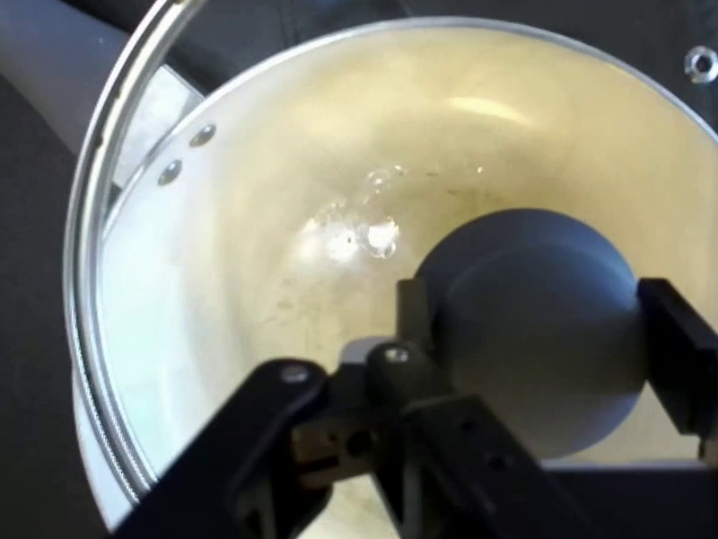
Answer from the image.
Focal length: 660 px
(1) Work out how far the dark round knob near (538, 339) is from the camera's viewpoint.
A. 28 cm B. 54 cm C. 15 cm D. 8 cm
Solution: C
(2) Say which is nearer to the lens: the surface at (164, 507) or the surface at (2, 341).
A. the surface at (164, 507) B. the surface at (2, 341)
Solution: A
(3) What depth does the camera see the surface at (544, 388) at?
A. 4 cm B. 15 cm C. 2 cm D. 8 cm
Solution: B
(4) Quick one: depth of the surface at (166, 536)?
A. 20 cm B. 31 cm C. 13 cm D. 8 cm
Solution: D
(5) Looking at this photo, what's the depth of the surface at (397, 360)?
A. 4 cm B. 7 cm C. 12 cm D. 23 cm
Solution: C
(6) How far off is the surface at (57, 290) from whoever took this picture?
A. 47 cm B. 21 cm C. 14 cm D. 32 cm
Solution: D
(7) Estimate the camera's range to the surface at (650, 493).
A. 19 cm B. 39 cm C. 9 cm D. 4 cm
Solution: C
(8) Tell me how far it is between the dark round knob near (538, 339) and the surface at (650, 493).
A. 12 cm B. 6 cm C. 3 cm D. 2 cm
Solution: B
